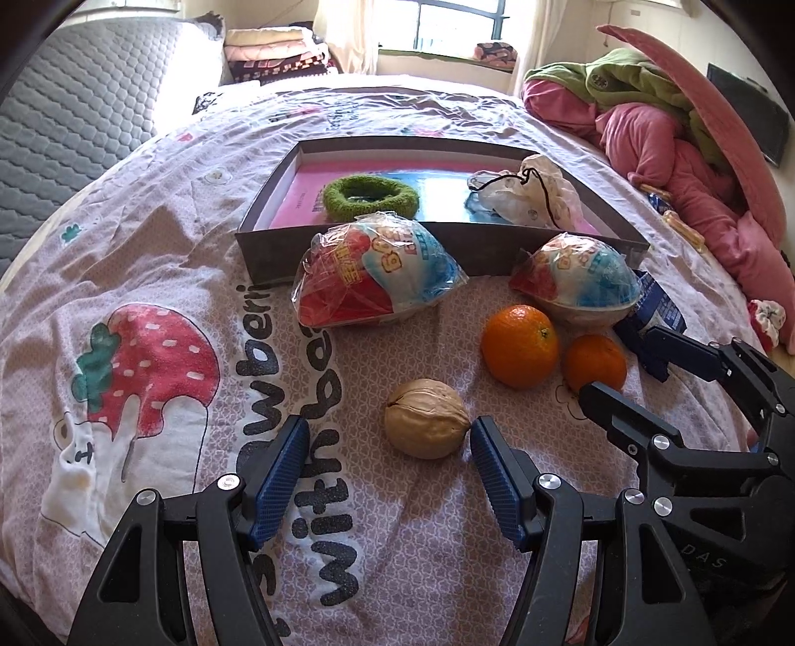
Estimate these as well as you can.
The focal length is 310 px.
### Locate a white pouch with one point. Format: JSON
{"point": [529, 191]}

### Locate a walnut and estimate the distance from the camera (m). Format: JSON
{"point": [427, 419], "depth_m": 0.108}

### Where in the image can you see the box? Format: JSON
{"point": [323, 256]}

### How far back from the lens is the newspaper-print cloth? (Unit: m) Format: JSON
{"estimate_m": null}

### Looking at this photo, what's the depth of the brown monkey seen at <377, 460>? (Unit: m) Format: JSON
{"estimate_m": null}

### What distance separates the bedspread seen at <148, 258> from the camera? (Unit: m) Format: JSON
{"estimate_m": 0.195}

